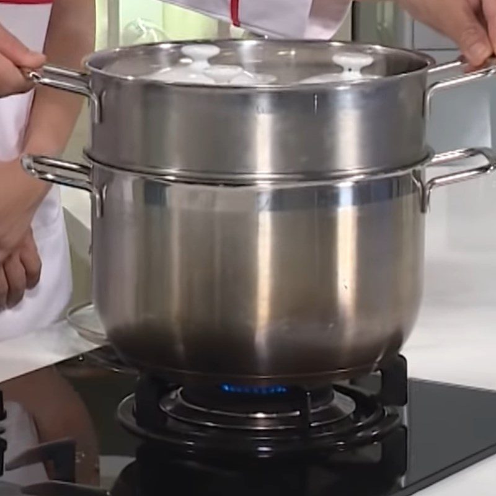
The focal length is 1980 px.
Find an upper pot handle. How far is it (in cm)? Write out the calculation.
Location: (67, 84)
Edge pixels: (30, 70), (99, 101)
Size in pixels = √((99 - 30)² + (101 - 70)²) = 76 px
Real size ≈ 6.0 cm
Distance = focal length × real size / size in pixels = 1980 × 6.0 / 76 = 156.3 cm
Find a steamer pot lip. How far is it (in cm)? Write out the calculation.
Location: (261, 87)
Edge pixels: (85, 67), (430, 67)
Size in pixels = 430 - 85 = 345 px
Real size ≈ 26.3 cm
Distance = focal length × real size / size in pixels = 1980 × 26.3 / 345 = 150.9 cm
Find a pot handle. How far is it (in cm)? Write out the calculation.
Location: (64, 175)
Edge pixels: (23, 156), (104, 195)
Size in pixels = √((104 - 23)² + (195 - 156)²) = 90 px
Real size ≈ 7.4 cm
Distance = focal length × real size / size in pixels = 1980 × 7.4 / 90 = 162.8 cm
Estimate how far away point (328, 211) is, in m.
1.504
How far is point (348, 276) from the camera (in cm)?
152.3
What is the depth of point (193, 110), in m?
1.493
